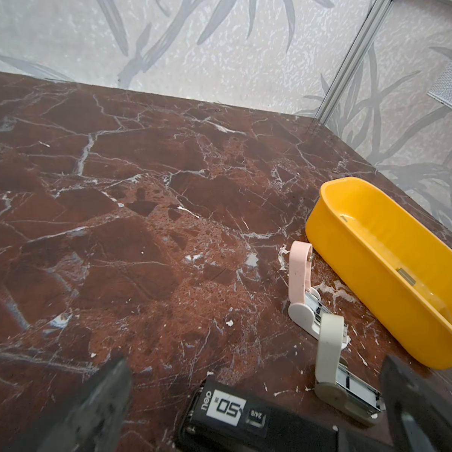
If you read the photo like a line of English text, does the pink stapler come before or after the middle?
after

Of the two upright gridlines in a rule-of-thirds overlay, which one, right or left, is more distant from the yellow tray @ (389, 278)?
left

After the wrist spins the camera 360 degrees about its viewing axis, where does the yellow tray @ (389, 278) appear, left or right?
right

